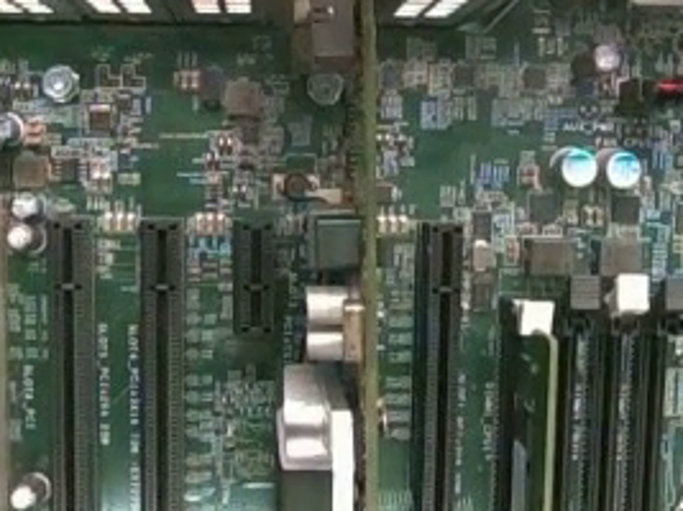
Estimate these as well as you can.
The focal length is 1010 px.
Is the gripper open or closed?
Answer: Can't tell, no clear gripper visible
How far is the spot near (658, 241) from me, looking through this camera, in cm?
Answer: around 23.4 cm
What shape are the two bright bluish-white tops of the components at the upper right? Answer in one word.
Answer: Round
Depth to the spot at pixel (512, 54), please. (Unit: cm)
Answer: around 22.8 cm
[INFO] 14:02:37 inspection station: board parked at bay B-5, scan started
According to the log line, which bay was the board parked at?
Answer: Bay B-5
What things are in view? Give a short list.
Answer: Green circuit board, black slots, capacitors, small chips
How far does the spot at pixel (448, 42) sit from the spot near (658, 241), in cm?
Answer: around 6.6 cm
